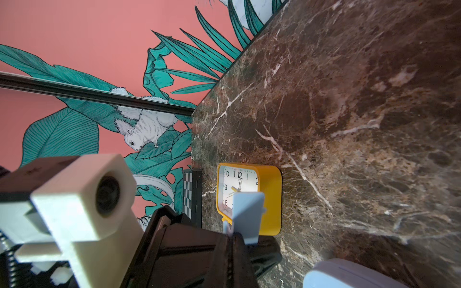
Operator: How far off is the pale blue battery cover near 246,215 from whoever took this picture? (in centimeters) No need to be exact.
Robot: 9 cm
